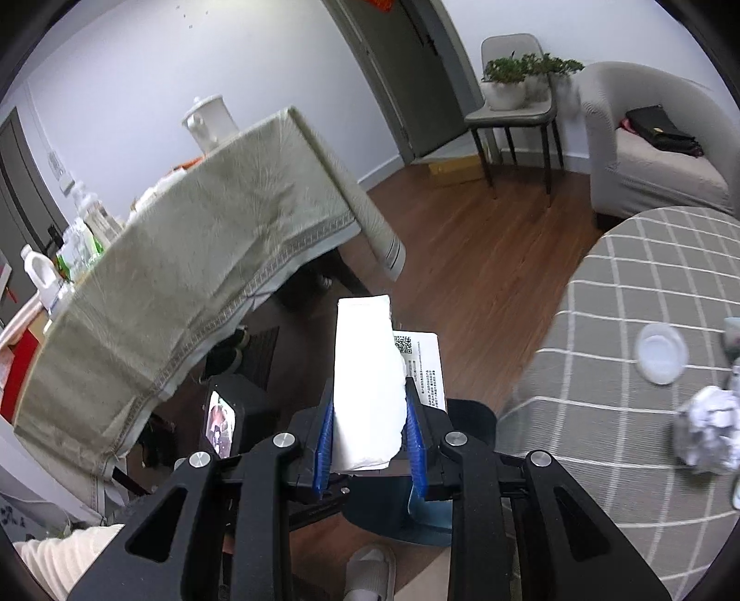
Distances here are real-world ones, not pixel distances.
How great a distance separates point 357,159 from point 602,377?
2109mm

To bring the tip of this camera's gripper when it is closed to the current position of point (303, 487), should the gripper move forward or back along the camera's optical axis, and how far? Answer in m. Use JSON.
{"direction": "back", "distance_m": 0.068}

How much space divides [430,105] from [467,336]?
87.63 inches

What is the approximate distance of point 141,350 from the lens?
0.398m

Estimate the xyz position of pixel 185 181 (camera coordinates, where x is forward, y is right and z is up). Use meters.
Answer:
(0.352, -0.296, 0.209)

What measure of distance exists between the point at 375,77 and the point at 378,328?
2344 millimetres

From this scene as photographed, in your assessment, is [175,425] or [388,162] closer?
[175,425]

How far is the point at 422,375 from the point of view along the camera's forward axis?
126mm

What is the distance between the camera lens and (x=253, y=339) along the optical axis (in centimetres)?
126.1

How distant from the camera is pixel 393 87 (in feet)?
5.640

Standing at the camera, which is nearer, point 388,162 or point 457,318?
point 457,318

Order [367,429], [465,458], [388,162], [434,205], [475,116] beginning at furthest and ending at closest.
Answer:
1. [388,162]
2. [434,205]
3. [475,116]
4. [367,429]
5. [465,458]

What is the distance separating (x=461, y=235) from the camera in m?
1.151

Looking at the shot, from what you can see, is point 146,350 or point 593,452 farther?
point 146,350

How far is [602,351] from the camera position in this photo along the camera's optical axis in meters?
0.129

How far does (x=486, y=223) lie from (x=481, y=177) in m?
0.504

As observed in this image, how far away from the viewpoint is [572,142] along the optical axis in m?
1.021

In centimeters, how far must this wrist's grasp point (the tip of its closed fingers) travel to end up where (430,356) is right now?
3.2

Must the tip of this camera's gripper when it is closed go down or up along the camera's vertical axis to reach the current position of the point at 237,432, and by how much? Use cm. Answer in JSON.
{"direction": "down", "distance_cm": 4.0}

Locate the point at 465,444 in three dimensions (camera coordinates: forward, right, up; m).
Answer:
(0.072, 0.027, -0.038)

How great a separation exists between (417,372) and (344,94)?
7.076 ft

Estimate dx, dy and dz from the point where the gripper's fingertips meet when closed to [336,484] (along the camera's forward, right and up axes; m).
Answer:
(0.076, -0.029, -0.108)

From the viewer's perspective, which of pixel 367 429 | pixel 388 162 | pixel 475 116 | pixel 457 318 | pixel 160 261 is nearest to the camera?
pixel 367 429

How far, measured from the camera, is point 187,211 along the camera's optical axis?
14.70 inches

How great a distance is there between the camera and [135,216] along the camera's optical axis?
32.5cm

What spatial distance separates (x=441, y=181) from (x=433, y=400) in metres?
1.689

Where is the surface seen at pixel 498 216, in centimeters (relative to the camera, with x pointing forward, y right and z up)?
(113.4, 58.1, 42.8)
